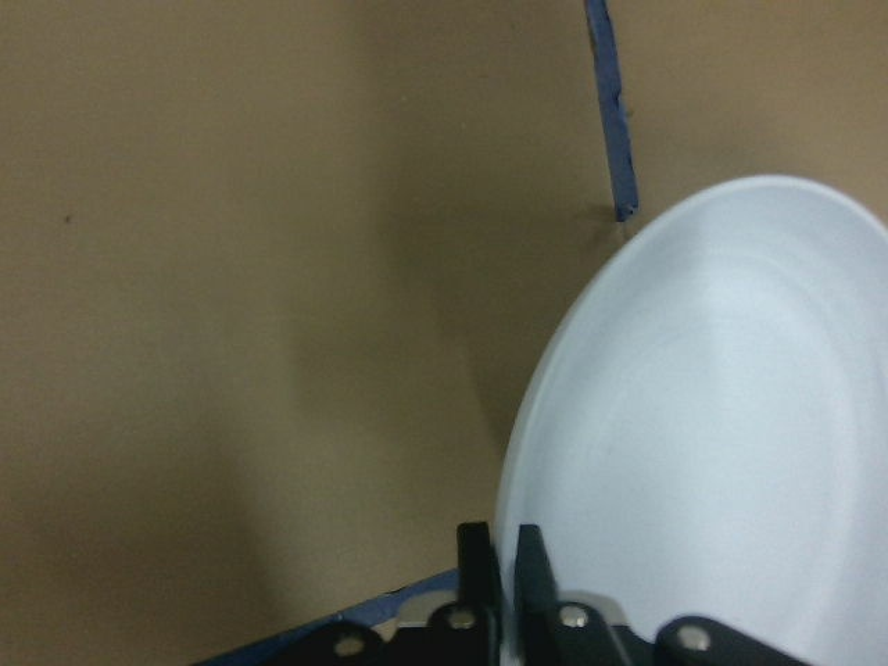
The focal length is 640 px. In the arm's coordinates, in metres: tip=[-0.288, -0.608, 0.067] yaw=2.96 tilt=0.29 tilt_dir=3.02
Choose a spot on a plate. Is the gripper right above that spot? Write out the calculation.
Plate: pixel (698, 457)
Going straight down, the gripper lands at: (426, 480)
Offset right in the picture ~ 0.068 m
Offset up in the picture ~ 0.018 m
Picture right, in the arm's axes = (cos(yaw), sin(yaw)) = (cos(2.96), sin(2.96)) = (-0.984, 0.181)
Picture up, in the arm's axes = (-sin(yaw), cos(yaw)) = (-0.181, -0.984)
Move = offset right * picture right + offset up * picture up = 0.068 * (-0.984, 0.181) + 0.018 * (-0.181, -0.984) = (-0.070, -0.005) m
New position = tip + move = (-0.288, -0.608) + (-0.070, -0.005) = (-0.358, -0.613) m
Distance to move = sqrt((-0.070)**2 + (-0.005)**2) = 0.070 m
Lined up (within 0.02 m)? 0.070 >= 0.02, so no
